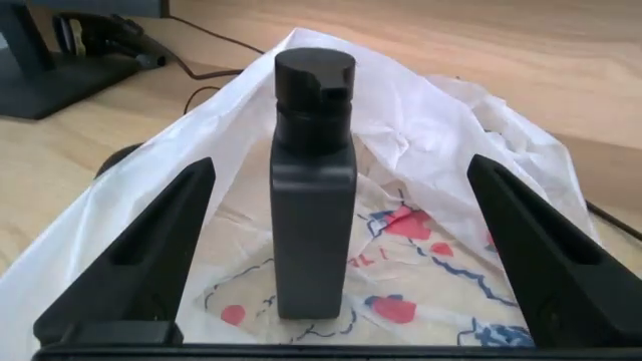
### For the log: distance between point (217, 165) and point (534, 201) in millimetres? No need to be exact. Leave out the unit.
163

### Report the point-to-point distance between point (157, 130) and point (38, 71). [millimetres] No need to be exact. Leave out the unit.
249

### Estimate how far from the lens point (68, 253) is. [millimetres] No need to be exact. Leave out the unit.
128

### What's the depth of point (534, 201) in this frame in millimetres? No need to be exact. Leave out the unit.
94

